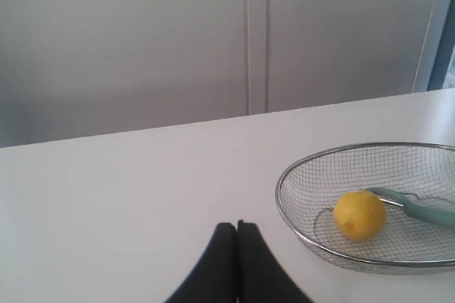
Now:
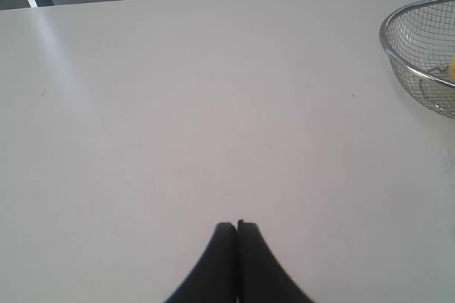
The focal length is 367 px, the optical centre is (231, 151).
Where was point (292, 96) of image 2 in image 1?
hidden
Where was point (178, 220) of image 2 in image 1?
out of view
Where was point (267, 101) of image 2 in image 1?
[185, 264]
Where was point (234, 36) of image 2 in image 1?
[155, 186]
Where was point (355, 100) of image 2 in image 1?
hidden
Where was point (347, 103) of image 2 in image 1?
hidden
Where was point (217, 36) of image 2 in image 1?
[139, 186]
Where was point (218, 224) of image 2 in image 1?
on the gripper
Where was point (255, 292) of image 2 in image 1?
on the gripper
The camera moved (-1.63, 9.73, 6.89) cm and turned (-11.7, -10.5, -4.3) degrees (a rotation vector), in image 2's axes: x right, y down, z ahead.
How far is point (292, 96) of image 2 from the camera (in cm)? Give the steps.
Same point in image 1: hidden, so can't triangulate
Depth by eye ≈ 40.9 cm
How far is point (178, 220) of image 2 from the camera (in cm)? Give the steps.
Same point in image 1: out of view, so can't triangulate
Depth by eye ≈ 28.4 cm
